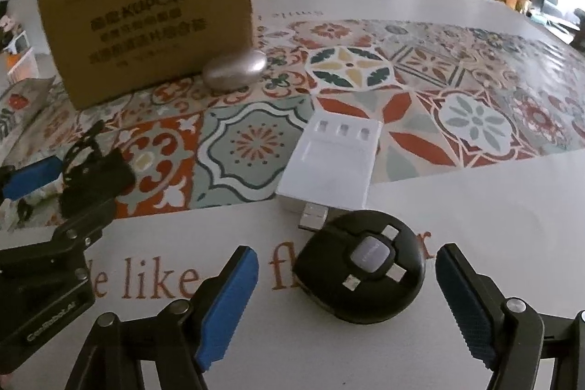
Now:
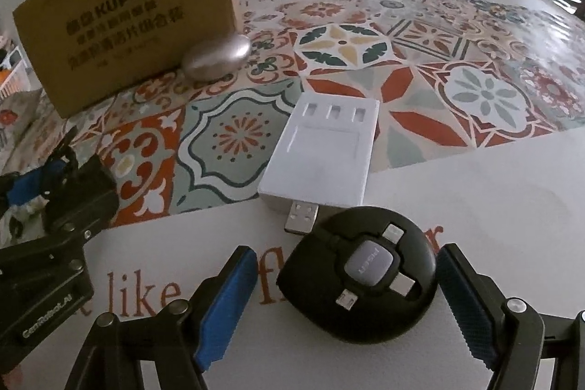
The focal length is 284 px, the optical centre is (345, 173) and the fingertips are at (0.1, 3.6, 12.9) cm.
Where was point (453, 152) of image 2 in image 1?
[443, 170]
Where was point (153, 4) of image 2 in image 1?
[178, 12]
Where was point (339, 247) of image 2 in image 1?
[347, 240]
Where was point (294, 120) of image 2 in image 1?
[307, 135]
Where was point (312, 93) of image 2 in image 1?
[323, 111]
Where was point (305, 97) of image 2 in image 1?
[317, 115]
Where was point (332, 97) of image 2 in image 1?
[340, 117]
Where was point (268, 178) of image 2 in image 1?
[284, 182]
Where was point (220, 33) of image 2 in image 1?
[238, 46]
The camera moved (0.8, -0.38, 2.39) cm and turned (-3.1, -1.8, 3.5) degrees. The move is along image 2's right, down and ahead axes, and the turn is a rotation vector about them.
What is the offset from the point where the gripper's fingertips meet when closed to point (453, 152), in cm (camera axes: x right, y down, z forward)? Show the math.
Match in image 1: (443, 170)
Lens distortion: small
Corrected for the turn = (443, 170) rotated by (3.1, 1.8, -3.5) degrees = (453, 148)
Parallax in y = 148 - 152 = -4 px, too small to triangulate
Depth by eye ≈ 15.9 cm
Right of the camera ≈ 6.4 cm
Down from the camera ≈ -1.3 cm
Offset = (right, down, depth) - fingertips = (6.4, -1.3, 15.9) - (0.1, 3.6, 12.9) = (6.3, -4.9, 3.0) cm
Would closing now pinch that exact spot? no
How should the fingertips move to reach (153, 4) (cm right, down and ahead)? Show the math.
Match in image 1: (178, 12)
Lens distortion: too large to triangulate
Depth by eye ≈ 16.4 cm
Right of the camera ≈ -16.1 cm
Down from the camera ≈ -14.2 cm
Offset = (right, down, depth) - fingertips = (-16.1, -14.2, 16.4) - (0.1, 3.6, 12.9) = (-16.2, -17.8, 3.5) cm
Would closing now pinch that exact spot? no
